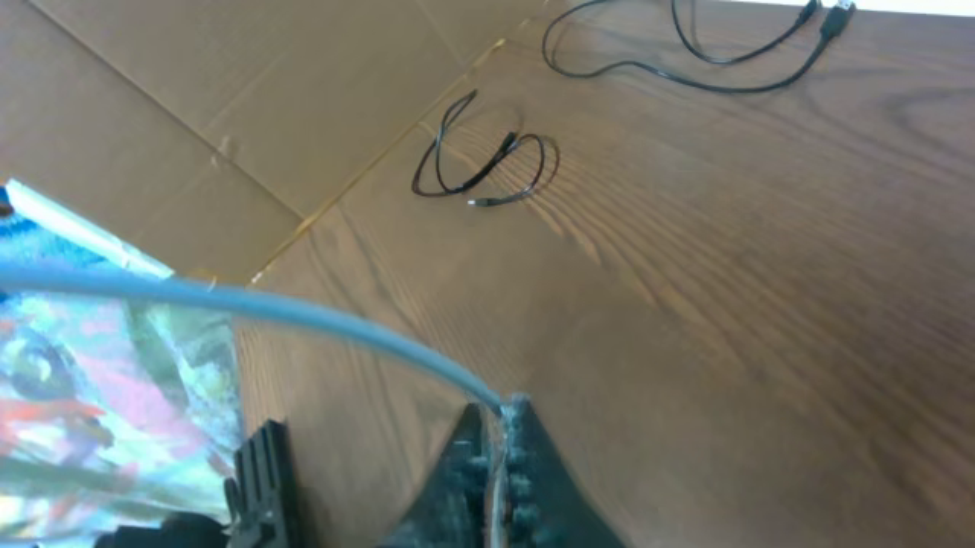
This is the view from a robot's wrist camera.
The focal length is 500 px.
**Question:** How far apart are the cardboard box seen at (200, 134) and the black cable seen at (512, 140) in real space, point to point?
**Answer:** 46.0 cm

